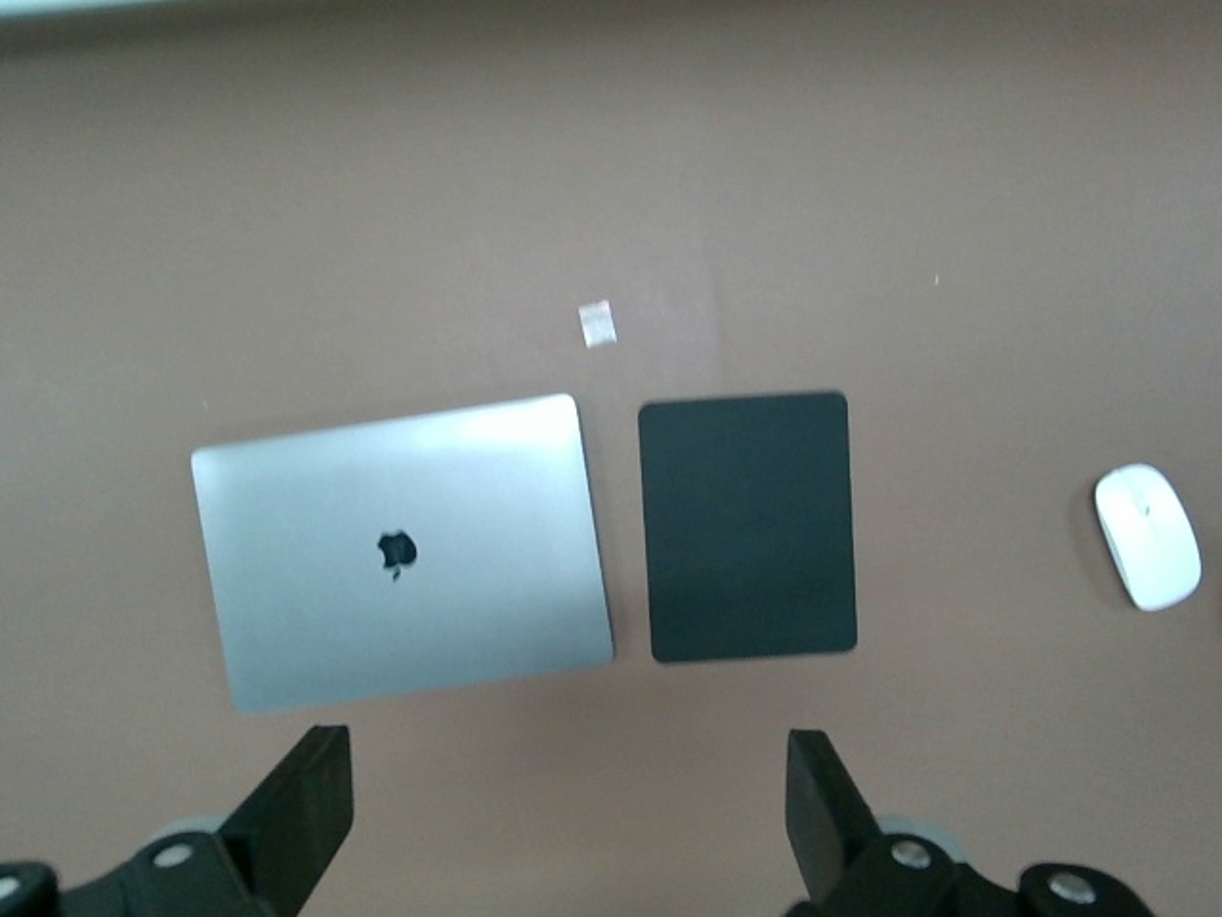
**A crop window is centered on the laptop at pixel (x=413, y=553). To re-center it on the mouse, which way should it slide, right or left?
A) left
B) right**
B

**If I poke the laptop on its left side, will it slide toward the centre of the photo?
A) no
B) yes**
B

